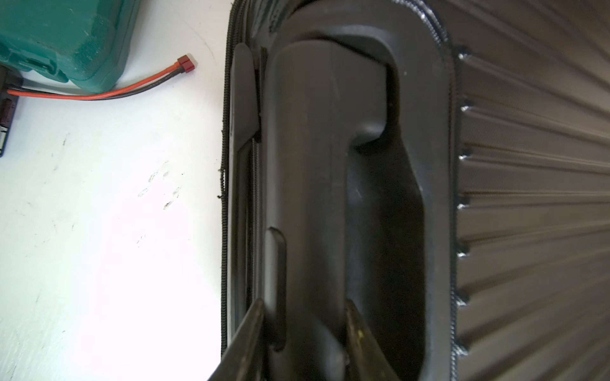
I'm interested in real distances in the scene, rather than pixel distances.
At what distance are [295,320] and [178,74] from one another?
0.257m

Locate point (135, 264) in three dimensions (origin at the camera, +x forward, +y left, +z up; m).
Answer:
(0.215, 0.170, -0.071)

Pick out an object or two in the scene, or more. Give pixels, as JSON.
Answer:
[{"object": "red-and-black wire", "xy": [132, 90]}, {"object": "handle", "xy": [307, 165]}, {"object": "zippers", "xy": [225, 165]}]

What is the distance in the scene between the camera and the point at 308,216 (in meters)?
0.078

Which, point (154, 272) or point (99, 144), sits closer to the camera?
point (99, 144)

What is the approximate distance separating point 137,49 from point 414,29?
0.257 m

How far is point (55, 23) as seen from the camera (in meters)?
0.150

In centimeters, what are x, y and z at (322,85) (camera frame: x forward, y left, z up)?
(7.9, -0.7, 3.6)

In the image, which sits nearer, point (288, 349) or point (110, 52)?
point (288, 349)

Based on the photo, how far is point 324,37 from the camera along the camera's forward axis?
8.5 cm

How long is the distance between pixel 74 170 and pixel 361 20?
262 mm

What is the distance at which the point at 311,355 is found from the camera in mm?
75

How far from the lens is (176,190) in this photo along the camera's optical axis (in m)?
0.229

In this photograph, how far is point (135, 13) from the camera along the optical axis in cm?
20.5

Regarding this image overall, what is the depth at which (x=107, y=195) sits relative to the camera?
20.5 cm

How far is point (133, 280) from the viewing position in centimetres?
21.5

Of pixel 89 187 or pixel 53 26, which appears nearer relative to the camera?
pixel 53 26

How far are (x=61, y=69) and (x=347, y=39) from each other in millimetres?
212
